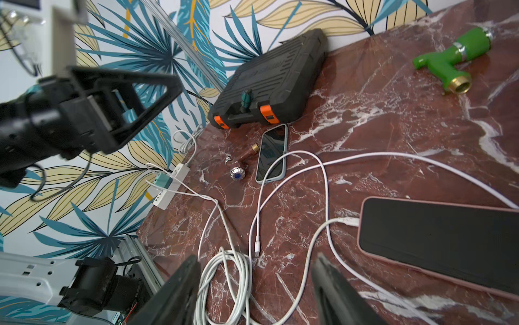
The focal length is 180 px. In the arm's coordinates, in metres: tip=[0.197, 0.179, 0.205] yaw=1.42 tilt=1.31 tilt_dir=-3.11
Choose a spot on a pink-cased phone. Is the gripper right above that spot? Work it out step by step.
Pink-cased phone: pixel (458, 281)
Going straight down, the gripper lands at: (353, 316)
Error right in the picture ≈ 0.106 m
Error up in the picture ≈ 0.017 m
Picture right, in the arm's axes = (cos(yaw), sin(yaw)) = (cos(1.42), sin(1.42)) = (0.150, 0.989)
Picture up, in the arm's axes = (-sin(yaw), cos(yaw)) = (-0.989, 0.150)
Move = error right · picture right + error up · picture up = 0.106 · (0.150, 0.989) + 0.017 · (-0.989, 0.150) = (-0.001, 0.107) m
Target = tip + move = (0.197, 0.179) + (-0.001, 0.107) = (0.196, 0.286) m
Distance to move = √((-0.001)² + 0.107²) = 0.107 m
Lined up (within 0.02 m)? 0.107 ≥ 0.02, so no
